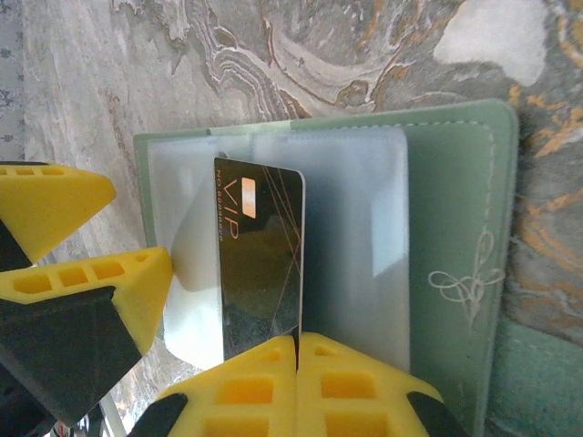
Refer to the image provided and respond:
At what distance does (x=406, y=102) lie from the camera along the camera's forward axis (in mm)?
81

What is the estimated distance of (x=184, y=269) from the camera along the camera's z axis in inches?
6.12

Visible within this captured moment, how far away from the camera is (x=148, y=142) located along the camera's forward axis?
181mm

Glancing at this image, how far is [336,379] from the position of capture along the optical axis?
0.235ft

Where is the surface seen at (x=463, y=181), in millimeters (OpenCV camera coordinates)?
(34, -8, 72)

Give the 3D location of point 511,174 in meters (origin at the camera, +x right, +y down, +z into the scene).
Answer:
(0.041, -0.008, 0.066)

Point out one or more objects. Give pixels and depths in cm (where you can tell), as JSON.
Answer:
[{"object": "green card holder", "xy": [455, 209], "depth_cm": 7.3}, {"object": "black credit card", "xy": [260, 255], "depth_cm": 10.1}, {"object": "clear sleeve", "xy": [355, 237]}]

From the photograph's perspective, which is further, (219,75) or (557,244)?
(219,75)

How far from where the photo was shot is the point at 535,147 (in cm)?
6.4

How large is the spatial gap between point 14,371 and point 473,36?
0.152 m

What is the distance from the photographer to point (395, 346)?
0.083 meters

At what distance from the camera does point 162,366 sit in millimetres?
199

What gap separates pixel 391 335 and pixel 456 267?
0.074 ft

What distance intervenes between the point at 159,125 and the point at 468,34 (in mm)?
145

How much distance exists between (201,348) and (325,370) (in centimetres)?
9.8

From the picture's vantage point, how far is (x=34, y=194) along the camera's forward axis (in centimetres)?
18.6

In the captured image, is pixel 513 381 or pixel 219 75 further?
pixel 219 75

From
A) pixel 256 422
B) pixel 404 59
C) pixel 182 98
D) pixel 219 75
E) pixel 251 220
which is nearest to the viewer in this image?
pixel 256 422
